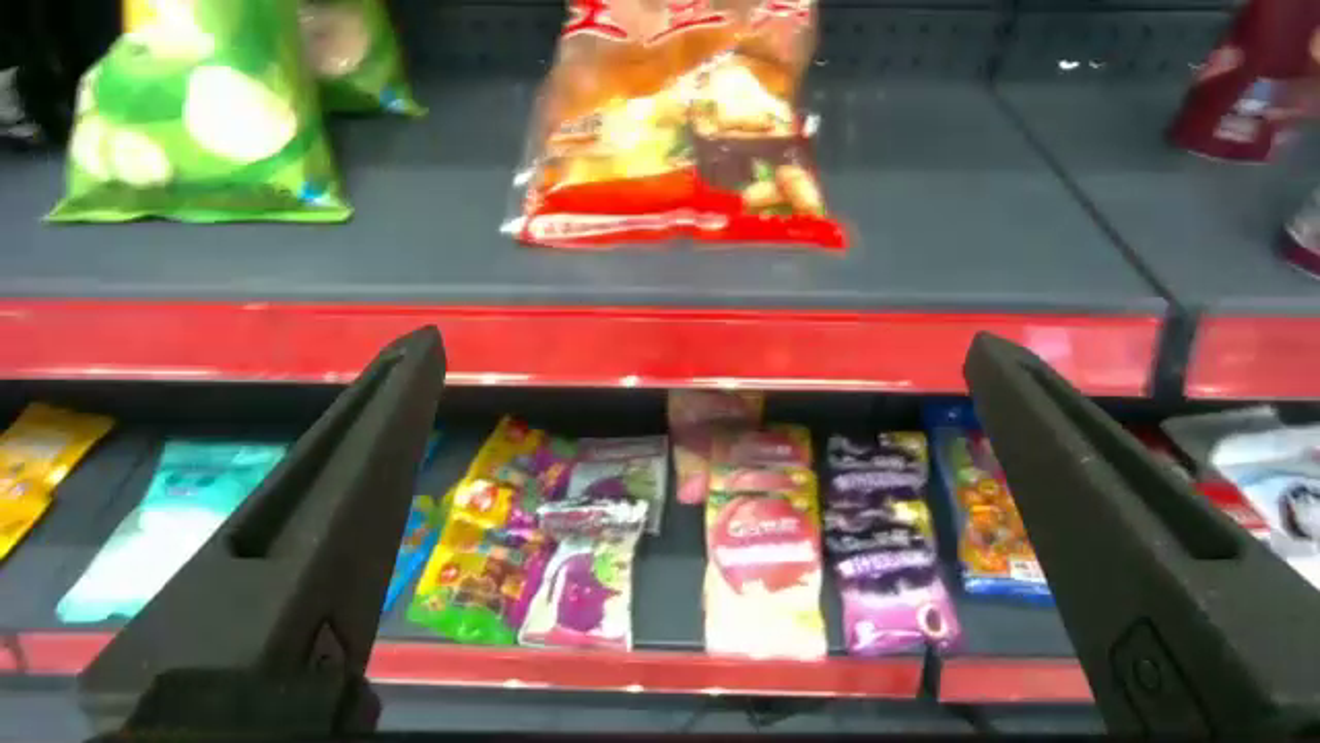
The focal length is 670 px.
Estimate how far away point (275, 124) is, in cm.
37.0
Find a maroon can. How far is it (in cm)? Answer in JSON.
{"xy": [1244, 104], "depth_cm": 41.6}
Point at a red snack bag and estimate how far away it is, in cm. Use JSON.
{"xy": [671, 137], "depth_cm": 34.5}
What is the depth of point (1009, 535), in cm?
66.6
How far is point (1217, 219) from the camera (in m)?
0.387
